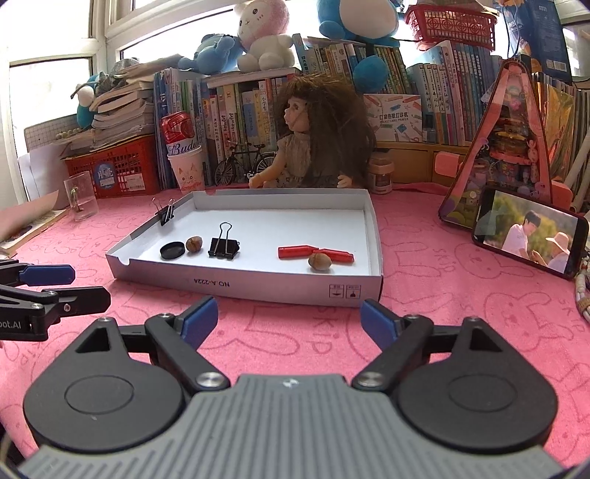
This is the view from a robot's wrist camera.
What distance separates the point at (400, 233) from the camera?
The depth of the point at (400, 233) is 35.0 cm.
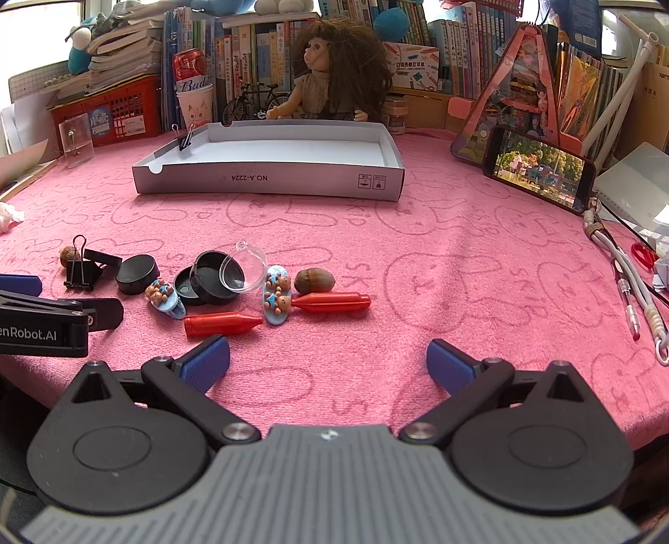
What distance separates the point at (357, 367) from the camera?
The depth of the point at (357, 367) is 15.2 cm.
